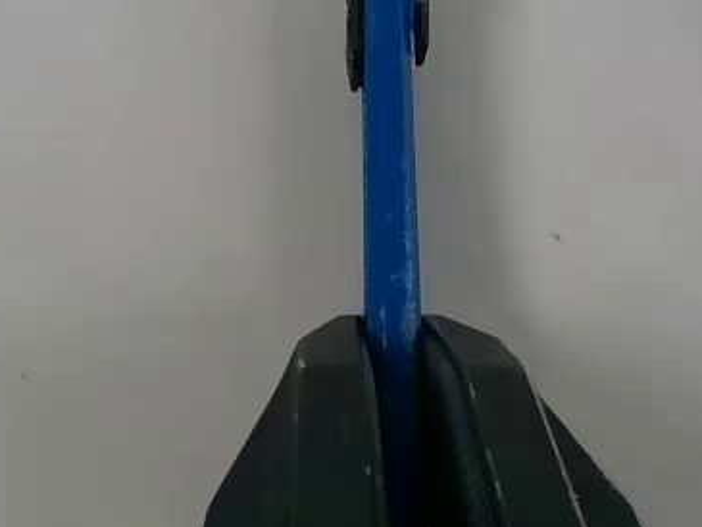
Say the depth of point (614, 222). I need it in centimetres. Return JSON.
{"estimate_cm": 10.8}
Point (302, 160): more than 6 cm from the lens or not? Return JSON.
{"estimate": true}
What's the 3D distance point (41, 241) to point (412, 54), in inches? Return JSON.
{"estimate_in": 2.4}
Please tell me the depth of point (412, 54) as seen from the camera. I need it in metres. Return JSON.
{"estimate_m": 0.106}
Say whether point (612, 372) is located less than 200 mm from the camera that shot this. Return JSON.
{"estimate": true}
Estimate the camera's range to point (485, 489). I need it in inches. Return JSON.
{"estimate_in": 2.5}
